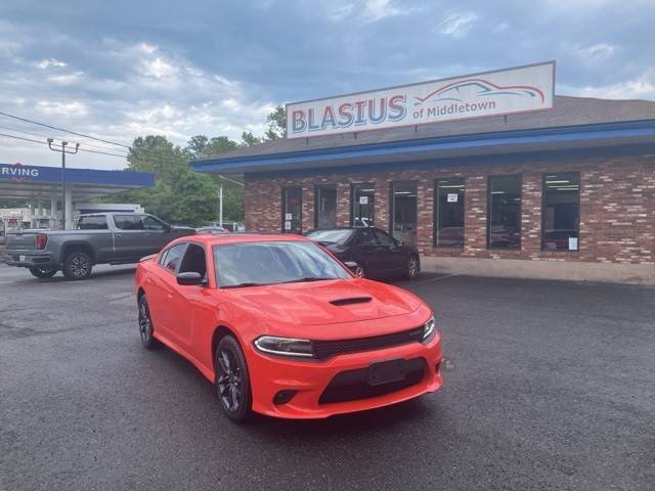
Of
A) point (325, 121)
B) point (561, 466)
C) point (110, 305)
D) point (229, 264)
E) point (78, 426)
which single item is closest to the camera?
point (561, 466)

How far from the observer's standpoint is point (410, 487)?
115 inches

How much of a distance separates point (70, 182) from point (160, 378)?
31472 millimetres

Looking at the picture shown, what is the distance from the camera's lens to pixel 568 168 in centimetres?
1281

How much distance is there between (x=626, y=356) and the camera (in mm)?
5637

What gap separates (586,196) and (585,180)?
415mm

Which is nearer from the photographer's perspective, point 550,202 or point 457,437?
point 457,437

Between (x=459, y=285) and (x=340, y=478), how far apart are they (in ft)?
29.6

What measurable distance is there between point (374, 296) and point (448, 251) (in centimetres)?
1091

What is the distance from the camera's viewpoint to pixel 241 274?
15.0 ft

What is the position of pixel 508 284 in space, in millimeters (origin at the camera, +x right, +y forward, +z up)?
(4256, 11711, -928)

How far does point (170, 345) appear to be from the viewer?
5246 mm

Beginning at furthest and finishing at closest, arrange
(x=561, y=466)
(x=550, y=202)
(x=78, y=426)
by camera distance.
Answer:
(x=550, y=202)
(x=78, y=426)
(x=561, y=466)

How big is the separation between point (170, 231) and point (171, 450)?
1259 cm

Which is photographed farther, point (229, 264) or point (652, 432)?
point (229, 264)

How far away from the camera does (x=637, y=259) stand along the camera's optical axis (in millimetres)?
12016

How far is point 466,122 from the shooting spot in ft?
51.5

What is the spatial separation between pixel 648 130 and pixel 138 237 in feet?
42.8

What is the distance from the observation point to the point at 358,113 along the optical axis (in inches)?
605

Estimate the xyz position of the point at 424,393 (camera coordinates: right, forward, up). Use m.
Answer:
(0.72, 3.71, -1.10)

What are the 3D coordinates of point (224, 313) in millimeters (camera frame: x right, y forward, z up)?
(-819, 3959, -542)

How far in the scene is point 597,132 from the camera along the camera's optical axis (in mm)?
10914
